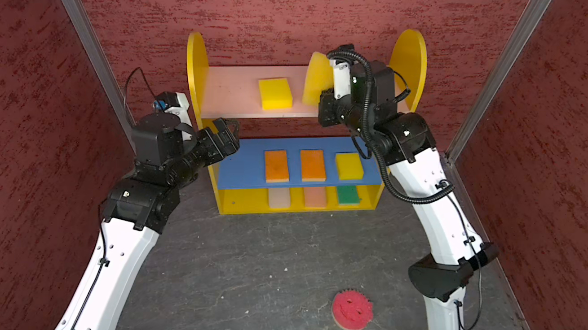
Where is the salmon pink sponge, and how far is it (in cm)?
(315, 197), 105.9 cm
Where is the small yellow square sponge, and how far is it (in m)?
(350, 168), 0.962 m
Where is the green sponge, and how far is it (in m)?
(347, 193), 1.079 m
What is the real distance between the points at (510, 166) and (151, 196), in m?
1.01
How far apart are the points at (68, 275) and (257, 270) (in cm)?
49.4
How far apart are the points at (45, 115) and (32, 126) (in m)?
0.05
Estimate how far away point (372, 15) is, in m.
0.87
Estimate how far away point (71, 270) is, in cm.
85.9
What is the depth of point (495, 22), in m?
0.90
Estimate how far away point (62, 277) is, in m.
0.82
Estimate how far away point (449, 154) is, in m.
1.26
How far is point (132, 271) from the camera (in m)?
0.44
